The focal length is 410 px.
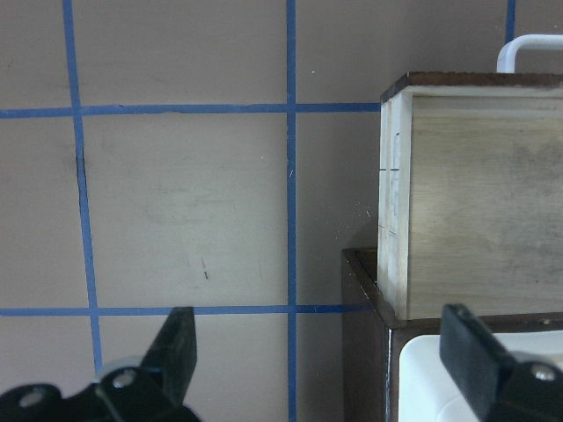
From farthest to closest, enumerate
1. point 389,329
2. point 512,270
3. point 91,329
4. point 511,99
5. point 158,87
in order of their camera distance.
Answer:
point 91,329 → point 158,87 → point 512,270 → point 511,99 → point 389,329

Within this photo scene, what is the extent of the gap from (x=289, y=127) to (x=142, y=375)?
38.3 cm

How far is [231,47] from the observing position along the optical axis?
44.5 cm

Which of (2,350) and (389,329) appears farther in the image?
(2,350)

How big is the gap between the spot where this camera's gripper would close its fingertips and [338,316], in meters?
0.348

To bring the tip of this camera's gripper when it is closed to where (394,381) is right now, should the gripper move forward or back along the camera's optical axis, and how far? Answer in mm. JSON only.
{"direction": "forward", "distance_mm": 123}

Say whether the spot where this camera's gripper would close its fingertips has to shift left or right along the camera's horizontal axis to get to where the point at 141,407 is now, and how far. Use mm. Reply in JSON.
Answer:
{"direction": "left", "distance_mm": 41}

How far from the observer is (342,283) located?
0.471 meters

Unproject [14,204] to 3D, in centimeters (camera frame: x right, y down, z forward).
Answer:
(-31.4, -0.7, 46.8)

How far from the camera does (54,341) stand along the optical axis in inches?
19.43

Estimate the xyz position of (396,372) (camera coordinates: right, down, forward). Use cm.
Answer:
(7.3, 11.1, 28.0)

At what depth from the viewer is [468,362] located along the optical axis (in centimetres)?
12.0

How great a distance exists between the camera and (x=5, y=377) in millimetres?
500

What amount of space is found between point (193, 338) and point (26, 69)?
0.442 meters

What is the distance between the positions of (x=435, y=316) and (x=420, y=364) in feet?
0.367

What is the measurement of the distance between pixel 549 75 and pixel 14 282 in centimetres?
56.8

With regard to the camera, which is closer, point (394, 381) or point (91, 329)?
point (394, 381)

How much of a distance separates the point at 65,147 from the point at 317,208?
291 mm

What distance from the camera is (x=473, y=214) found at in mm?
348

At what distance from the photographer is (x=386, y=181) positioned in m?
0.332

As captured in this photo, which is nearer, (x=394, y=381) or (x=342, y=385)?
(x=394, y=381)

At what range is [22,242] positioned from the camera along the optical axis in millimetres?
475

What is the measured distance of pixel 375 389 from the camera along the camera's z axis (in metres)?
0.326

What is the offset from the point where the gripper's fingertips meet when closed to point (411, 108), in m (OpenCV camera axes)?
(0.076, -0.111, 0.134)

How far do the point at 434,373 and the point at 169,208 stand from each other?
0.333 m

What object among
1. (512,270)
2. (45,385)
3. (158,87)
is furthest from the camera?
(158,87)

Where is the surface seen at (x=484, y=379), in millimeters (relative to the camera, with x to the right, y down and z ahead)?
(53, 46, 110)
